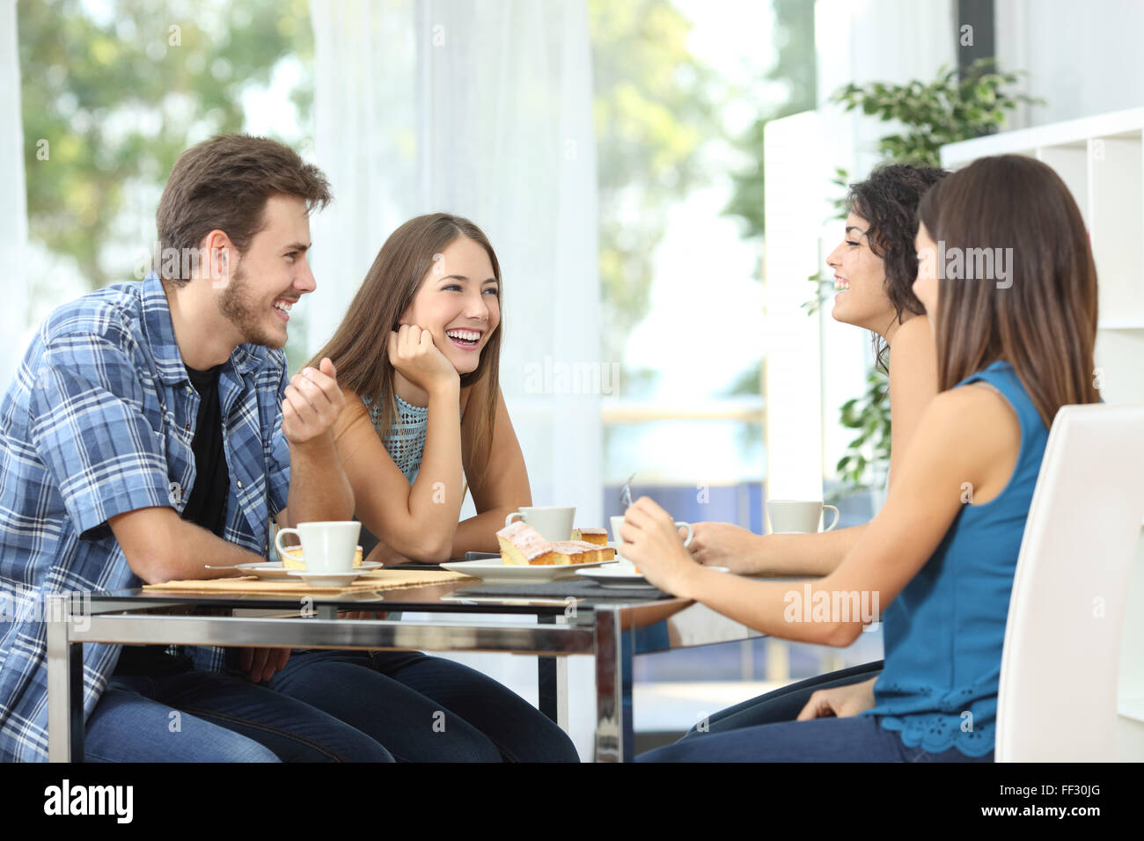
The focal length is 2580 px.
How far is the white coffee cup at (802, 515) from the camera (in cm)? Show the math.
Edge pixels: (767, 517), (838, 517)
True size ≈ 9.9 cm
Size in the image = 838 - 767 = 71 px
Distance = focal length · true size / size in the image = 2580 · 9.9 / 71 = 359.7 cm
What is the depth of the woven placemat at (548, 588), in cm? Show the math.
Edge pixels: (453, 593), (669, 595)
True size ≈ 27.0 cm
Size in the image = √((669 - 453)² + (595 - 593)²) = 216 px
Distance = focal length · true size / size in the image = 2580 · 27.0 / 216 = 322.5 cm
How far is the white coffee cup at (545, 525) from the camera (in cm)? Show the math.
Edge pixels: (505, 523), (574, 523)
True size ≈ 9.4 cm
Size in the image = 574 - 505 = 69 px
Distance = focal length · true size / size in the image = 2580 · 9.4 / 69 = 351.5 cm
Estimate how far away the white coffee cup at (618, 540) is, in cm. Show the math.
Edge pixels: (613, 542), (690, 524)
True size ≈ 10.3 cm
Size in the image = √((690 - 613)² + (542 - 524)²) = 79 px
Distance = focal length · true size / size in the image = 2580 · 10.3 / 79 = 336.4 cm
